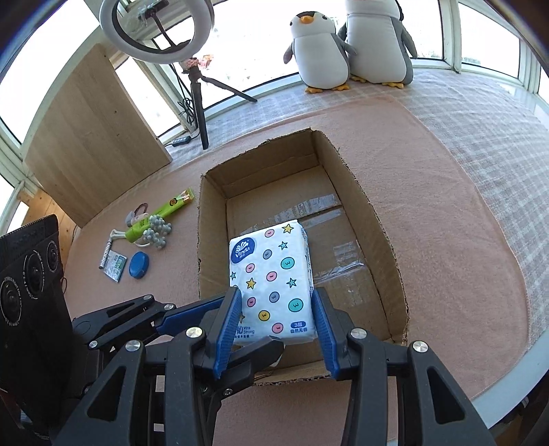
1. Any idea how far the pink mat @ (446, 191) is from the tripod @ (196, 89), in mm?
roughly 499 mm
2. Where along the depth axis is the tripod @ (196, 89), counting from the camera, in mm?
roughly 354 mm
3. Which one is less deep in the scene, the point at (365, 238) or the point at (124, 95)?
the point at (365, 238)
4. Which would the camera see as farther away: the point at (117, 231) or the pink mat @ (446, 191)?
the point at (117, 231)
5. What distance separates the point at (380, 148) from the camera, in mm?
roughly 274 mm
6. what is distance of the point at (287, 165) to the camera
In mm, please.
roughly 285 mm
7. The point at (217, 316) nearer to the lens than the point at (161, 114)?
yes
